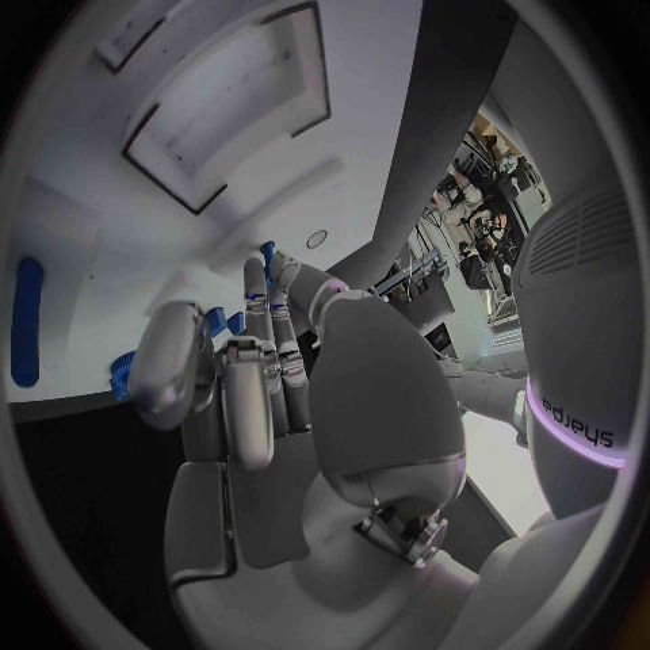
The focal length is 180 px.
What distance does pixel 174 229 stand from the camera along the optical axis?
0.253ft

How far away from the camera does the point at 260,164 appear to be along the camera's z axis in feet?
0.26

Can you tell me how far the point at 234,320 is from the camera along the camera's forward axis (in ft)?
0.64

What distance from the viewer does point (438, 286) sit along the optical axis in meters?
1.30

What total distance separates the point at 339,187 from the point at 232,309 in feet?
0.48

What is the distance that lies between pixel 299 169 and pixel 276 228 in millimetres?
39

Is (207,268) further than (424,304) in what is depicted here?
No

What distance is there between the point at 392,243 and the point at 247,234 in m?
0.31

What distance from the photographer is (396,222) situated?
0.26 meters

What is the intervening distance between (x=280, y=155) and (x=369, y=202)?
0.12 m

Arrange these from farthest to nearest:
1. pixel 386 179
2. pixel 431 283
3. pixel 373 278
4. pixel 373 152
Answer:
pixel 431 283 > pixel 373 278 > pixel 386 179 > pixel 373 152

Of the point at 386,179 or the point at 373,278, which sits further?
the point at 373,278

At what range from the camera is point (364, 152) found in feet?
0.35

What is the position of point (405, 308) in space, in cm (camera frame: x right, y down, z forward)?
(71.3, -10.3, 141.0)

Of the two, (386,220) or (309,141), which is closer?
(309,141)

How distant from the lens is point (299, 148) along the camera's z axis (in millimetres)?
83

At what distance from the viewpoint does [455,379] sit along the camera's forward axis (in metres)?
0.41

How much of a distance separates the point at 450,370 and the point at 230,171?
0.56m

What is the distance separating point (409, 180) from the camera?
172 mm

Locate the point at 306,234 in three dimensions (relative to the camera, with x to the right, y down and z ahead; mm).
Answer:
(-11, -62, 152)

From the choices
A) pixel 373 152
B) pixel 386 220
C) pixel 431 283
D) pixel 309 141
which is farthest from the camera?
pixel 431 283

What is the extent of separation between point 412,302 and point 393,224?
4.270 feet

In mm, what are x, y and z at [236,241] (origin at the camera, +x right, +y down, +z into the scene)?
(-57, -45, 112)
